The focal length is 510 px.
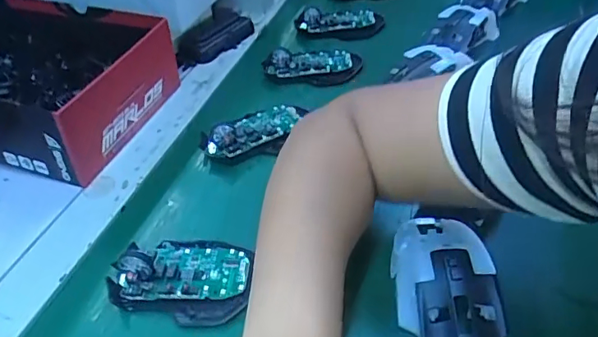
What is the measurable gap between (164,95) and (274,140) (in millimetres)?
163

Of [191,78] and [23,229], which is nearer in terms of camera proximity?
[23,229]

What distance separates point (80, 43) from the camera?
600mm

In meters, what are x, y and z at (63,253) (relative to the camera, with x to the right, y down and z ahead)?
(-0.196, 0.071, 0.422)

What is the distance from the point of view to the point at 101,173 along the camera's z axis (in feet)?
1.643

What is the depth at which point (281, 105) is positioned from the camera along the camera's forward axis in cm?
54.1

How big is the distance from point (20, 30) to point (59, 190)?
0.788ft

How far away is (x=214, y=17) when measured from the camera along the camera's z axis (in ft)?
2.325

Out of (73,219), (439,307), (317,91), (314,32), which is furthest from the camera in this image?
(314,32)

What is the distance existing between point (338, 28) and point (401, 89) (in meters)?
0.324

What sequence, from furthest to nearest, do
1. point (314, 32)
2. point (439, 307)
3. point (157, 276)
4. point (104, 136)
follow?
point (314, 32) → point (104, 136) → point (157, 276) → point (439, 307)

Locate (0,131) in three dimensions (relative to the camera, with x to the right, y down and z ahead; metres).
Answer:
(-0.287, -0.036, 0.481)

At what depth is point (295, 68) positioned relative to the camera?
600mm

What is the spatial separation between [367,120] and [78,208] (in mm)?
284

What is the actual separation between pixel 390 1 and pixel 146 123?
39.8 cm

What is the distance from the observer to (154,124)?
551mm

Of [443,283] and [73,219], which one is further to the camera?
[73,219]

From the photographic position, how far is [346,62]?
60.0 centimetres

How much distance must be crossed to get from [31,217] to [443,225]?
376 millimetres

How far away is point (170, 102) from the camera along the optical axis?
0.579 metres

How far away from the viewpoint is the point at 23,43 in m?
0.598

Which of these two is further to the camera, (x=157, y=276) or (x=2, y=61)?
(x=2, y=61)

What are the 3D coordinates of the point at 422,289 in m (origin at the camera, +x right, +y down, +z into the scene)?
(0.081, 0.080, 0.344)
